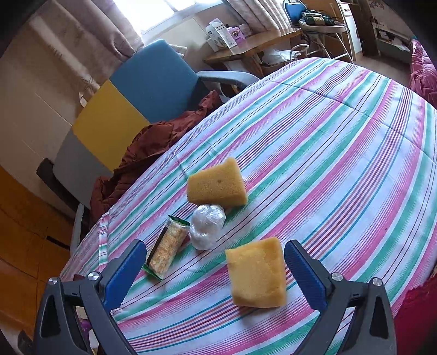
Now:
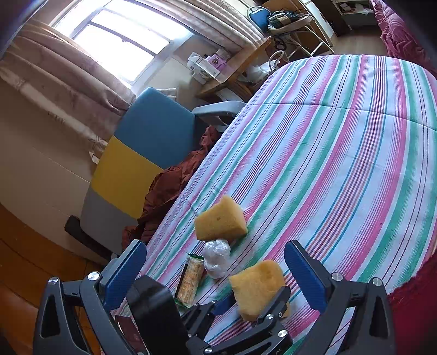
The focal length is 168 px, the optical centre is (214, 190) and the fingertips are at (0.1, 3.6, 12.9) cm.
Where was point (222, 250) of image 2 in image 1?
[216, 218]
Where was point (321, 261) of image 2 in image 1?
[327, 253]
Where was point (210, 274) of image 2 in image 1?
[194, 243]
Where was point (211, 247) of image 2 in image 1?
[204, 212]
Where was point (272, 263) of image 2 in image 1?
[278, 241]
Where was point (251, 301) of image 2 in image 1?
[248, 282]
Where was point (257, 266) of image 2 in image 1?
[261, 243]
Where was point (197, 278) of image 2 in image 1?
[176, 245]
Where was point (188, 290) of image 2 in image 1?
[163, 258]
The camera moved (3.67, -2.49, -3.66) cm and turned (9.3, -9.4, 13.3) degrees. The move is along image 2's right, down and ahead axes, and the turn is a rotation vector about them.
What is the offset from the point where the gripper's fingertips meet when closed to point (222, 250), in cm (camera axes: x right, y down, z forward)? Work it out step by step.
In image 1: (216, 218)
Lens distortion: small
Corrected for the turn = (216, 218) rotated by (-9.3, 9.4, -13.3) degrees = (254, 243)
Disparity in x = 254 - 222 = 32 px
Pixels from centre = 254 - 214 = 40 px
Depth = (focal length · move right - pixels from centre · move ahead) / disparity = (168 · 3.67 - 40 · (-3.66)) / 32 = (616.56 - (-146.4)) / 32 = 762.96 / 32 = 23.8 cm
Right of the camera ≈ 1.1 cm
Down from the camera ≈ 9.0 cm
From the fingertips = (right, down, depth) - fingertips = (1.1, 9.0, 23.8) - (0.1, 3.6, 12.9) = (1.0, 5.4, 10.9) cm
Between the fingers? no
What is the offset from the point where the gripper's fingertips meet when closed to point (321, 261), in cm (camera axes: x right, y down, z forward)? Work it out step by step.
In image 1: (327, 253)
Lens distortion: too large to triangulate
Depth ≈ 14.6 cm
Right of the camera ≈ 11.9 cm
Down from the camera ≈ 7.8 cm
From the fingertips = (right, down, depth) - fingertips = (11.9, 7.8, 14.6) - (0.1, 3.6, 12.9) = (11.8, 4.2, 1.7) cm
Between the fingers? no
